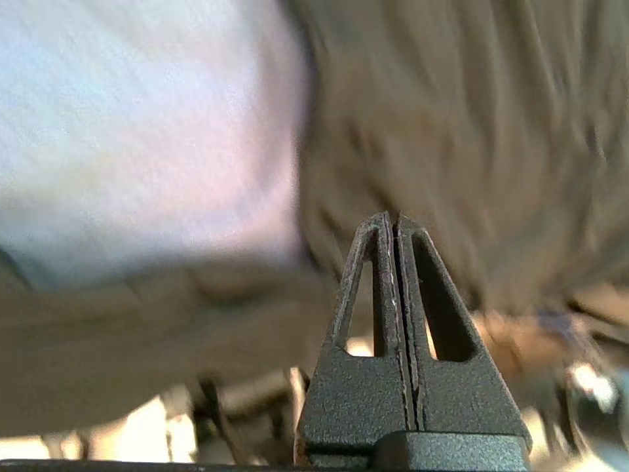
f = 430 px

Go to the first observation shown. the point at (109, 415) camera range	24 cm.
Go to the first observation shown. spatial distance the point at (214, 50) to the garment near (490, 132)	18 cm.
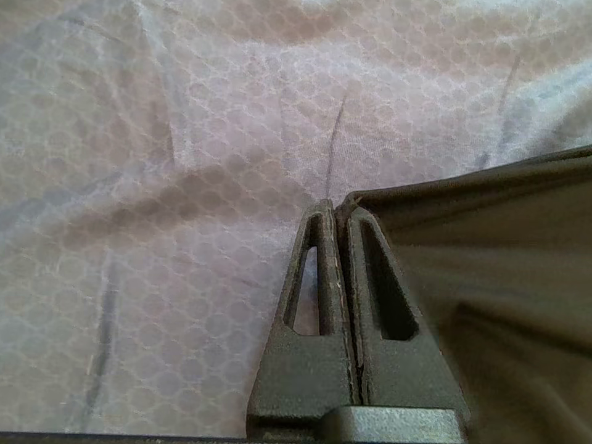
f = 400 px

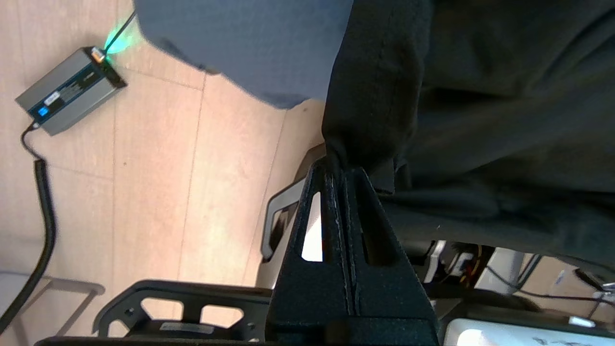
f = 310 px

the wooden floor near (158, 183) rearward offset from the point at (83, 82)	15 cm.
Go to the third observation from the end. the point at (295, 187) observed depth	23 cm.
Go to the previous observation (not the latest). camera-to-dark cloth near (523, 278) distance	14 cm.
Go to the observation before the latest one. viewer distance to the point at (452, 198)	14 cm.
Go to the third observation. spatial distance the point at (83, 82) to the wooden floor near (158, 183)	27 cm.
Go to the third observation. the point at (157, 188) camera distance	79 cm.
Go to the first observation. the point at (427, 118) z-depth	25 cm.
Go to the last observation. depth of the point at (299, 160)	77 cm.
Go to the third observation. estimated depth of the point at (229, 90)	70 cm.
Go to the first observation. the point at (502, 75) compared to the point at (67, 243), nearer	The point at (67, 243).
